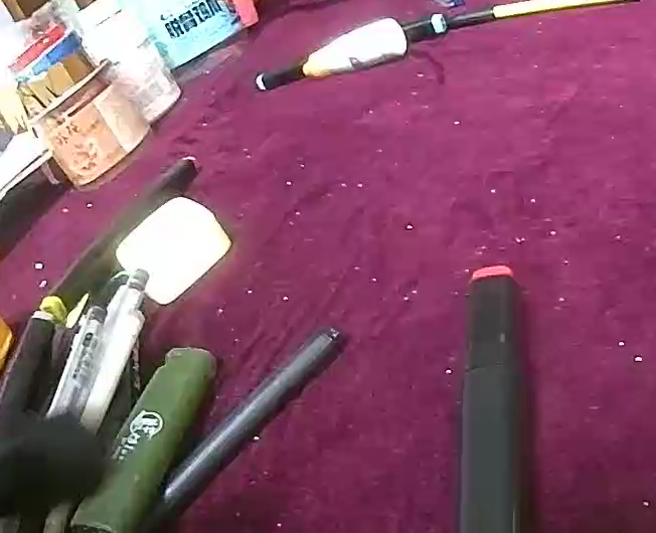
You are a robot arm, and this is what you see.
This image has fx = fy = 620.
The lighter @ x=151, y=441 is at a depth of one hundred eighty-two millimetres.
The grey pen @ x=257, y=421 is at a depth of one hundred eighty-eight millimetres.
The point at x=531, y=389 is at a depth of one hundred fifty-three millimetres.
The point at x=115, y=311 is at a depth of two hundred forty-one millimetres.
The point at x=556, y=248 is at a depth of one hundred ninety millimetres.
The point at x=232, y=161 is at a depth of three hundred seventy-six millimetres.
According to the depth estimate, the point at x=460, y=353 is one hundred seventy-four millimetres from the camera.
